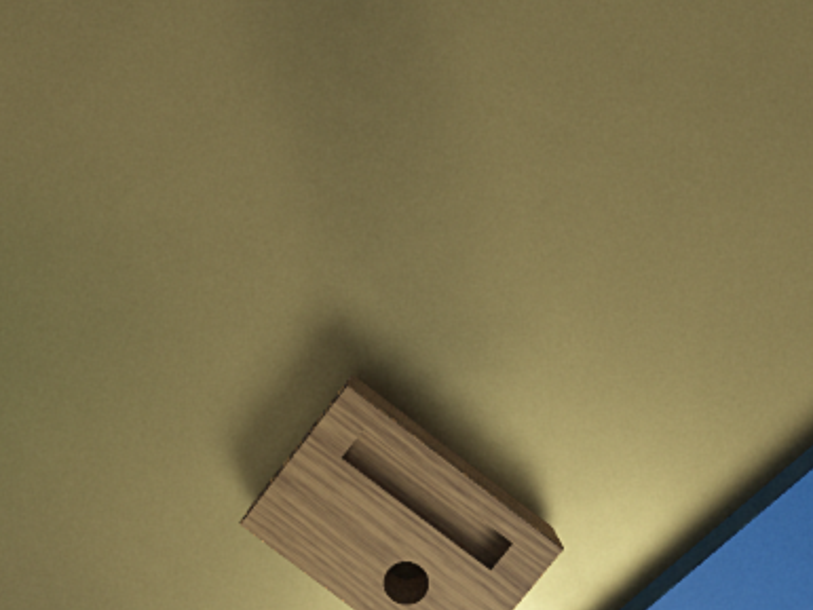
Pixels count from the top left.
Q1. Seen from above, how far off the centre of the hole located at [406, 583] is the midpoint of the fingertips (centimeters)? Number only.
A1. 3.6

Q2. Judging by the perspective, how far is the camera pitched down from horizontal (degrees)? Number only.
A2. 86

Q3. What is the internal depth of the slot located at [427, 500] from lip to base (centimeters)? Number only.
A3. 0.6

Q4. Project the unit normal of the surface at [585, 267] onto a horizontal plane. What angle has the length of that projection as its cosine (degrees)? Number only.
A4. 90

